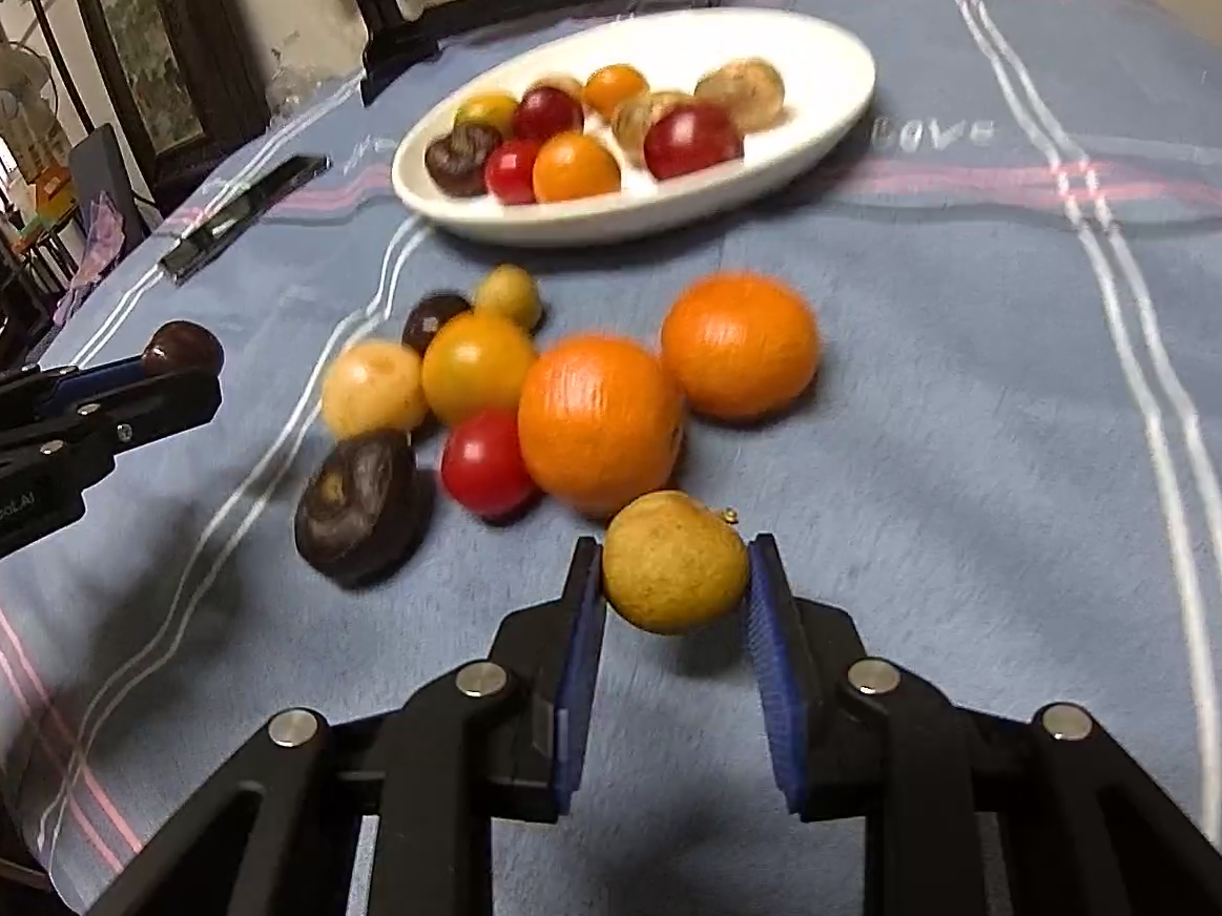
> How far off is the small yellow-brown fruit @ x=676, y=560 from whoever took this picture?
About 10.6 centimetres from the camera.
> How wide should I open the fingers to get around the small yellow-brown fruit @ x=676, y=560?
Somewhere near 2.5 centimetres.
